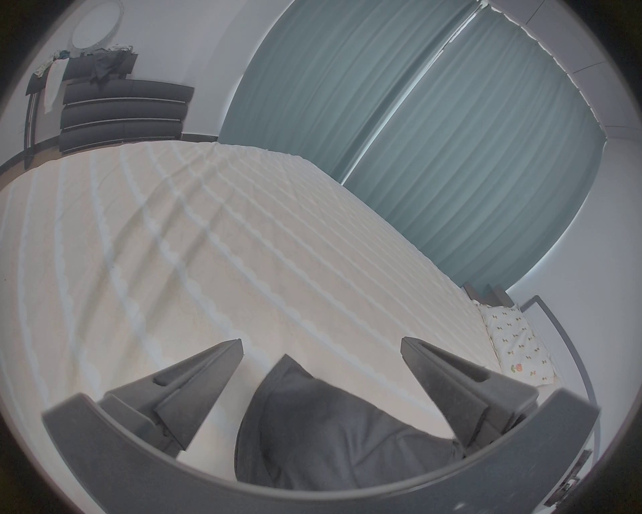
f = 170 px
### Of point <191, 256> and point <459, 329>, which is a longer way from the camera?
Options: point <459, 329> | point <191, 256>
point <459, 329>

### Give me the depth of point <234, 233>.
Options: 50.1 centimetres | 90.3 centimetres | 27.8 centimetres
27.8 centimetres

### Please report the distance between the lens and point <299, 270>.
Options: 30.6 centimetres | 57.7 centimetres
30.6 centimetres

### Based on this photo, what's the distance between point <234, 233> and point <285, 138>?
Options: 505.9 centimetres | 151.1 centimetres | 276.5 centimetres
151.1 centimetres

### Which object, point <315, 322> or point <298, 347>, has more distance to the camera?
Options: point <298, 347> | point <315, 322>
point <315, 322>

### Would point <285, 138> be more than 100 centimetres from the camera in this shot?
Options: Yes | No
Yes

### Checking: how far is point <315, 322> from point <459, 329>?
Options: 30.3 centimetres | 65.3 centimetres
65.3 centimetres

